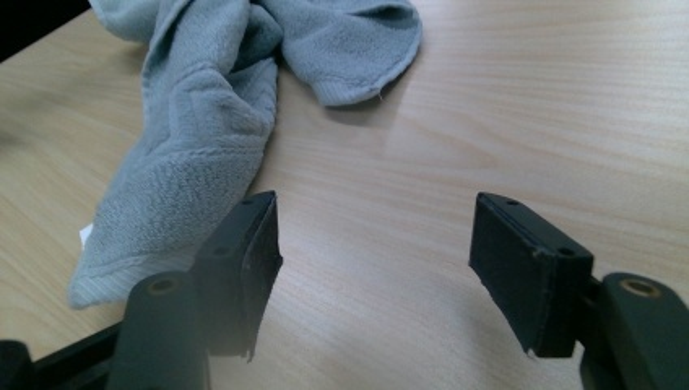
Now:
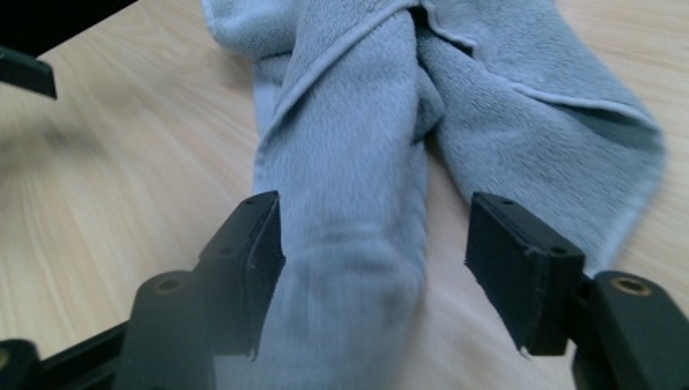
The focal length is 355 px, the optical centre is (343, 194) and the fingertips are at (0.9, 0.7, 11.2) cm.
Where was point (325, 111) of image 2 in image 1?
[186, 35]
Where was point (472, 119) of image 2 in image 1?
[299, 30]
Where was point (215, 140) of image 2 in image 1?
[120, 107]
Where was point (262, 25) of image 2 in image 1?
[144, 10]
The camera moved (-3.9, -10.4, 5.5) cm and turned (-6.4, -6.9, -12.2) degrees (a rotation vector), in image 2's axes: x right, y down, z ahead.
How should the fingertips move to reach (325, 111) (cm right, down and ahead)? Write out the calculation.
Match in image 1: (186, 35)
Lens distortion: small
With the camera's turn undone = (186, 35) rotated by (6.4, 6.9, 12.2) degrees = (268, -34)
Parallax in y = -34 − 111 = -145 px
Pixels from centre = -34 − 194 = -228 px
Depth = (focal length × move down − pixels from centre × move ahead) / parallax = (355 × (-10.4) − (-228) × 5.5) / (-145) = (-3692 − (-1254)) / (-145) = -2438 / (-145) = 16.8 cm
Right of the camera = (x − centre x) × depth / focal length = (325 − 343) × 16.8 / 355 = -0.9 cm
Down from the camera = (y − centre y) × depth / focal length = (111 − 194) × 16.8 / 355 = -3.9 cm
From the fingertips = (right, down, depth) − fingertips = (-0.9, -3.9, 16.8) − (0.9, 0.7, 11.2) = (-1.8, -4.6, 5.6) cm
If I closed now, would that point be between the fingertips? no
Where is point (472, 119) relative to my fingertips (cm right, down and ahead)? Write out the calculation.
Match in image 1: (299, 30)
Lens distortion: small
With the camera's turn undone = (299, 30) rotated by (6.4, 6.9, 12.2) degrees = (382, -22)
Parallax in y = -22 − 119 = -141 px
Pixels from centre = -22 − 194 = -216 px
Depth = (focal length × move down − pixels from centre × move ahead) / parallax = (355 × (-10.4) − (-216) × 5.5) / (-141) = (-3692 − (-1188)) / (-141) = -2504 / (-141) = 17.8 cm
Right of the camera = (x − centre x) × depth / focal length = (472 − 343) × 17.8 / 355 = 6.5 cm
Down from the camera = (y − centre y) × depth / focal length = (119 − 194) × 17.8 / 355 = -3.8 cm
From the fingertips = (right, down, depth) − fingertips = (6.5, -3.8, 17.8) − (0.9, 0.7, 11.2) = (5.6, -4.5, 6.6) cm
If I closed now, would that point be between the fingertips? no
